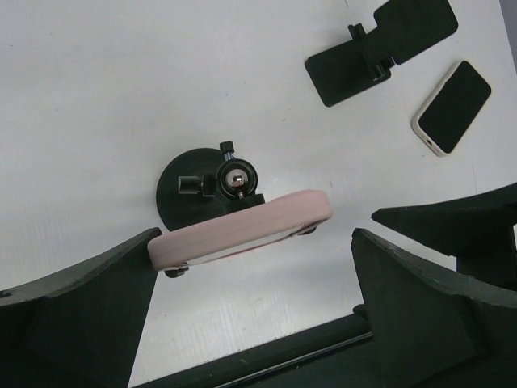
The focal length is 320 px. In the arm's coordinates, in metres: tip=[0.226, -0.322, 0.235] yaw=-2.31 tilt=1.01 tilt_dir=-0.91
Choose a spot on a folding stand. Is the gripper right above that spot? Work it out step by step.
Folding stand: at (380, 48)
Going straight down, the gripper lands at: (256, 235)
Error right in the image: about 0.186 m
Error up in the image: about 0.213 m
Image right, in the arm's axes = (cos(yaw), sin(yaw)) = (cos(-2.31), sin(-2.31)) = (-0.674, -0.739)
Image up, in the arm's axes = (-sin(yaw), cos(yaw)) = (0.739, -0.674)
Move = error right * image right + error up * image up = 0.186 * (-0.674, -0.739) + 0.213 * (0.739, -0.674) = (0.032, -0.281) m
Target = tip + move = (0.226, -0.322) + (0.032, -0.281) = (0.258, -0.603) m
Length of the move = sqrt(0.032^2 + (-0.281)^2) = 0.283 m
Lined up (within 0.02 m)? 0.283 >= 0.02, so no
